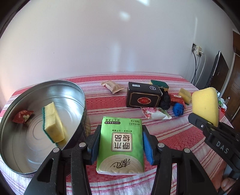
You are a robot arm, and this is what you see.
farther-by the surface at 92,79 vs the black box at 143,95: 17.9 cm
the green tissue pack at 120,146 vs the surface at 92,47 nearer: the green tissue pack at 120,146
nearer to lens (the surface at 136,144 / the surface at 95,172): the surface at 136,144
the surface at 133,56 distance to camera: 45.2 cm
the surface at 100,144 depth value: 9.2 cm
depth reading for the surface at 144,84: 25.0 cm
